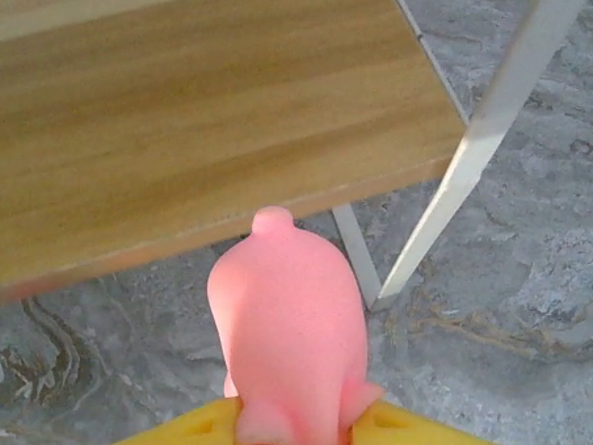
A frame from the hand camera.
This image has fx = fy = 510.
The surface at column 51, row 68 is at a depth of 147 mm.
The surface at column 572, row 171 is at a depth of 322 mm.
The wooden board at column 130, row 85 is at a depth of 145 mm.
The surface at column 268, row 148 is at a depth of 137 mm.
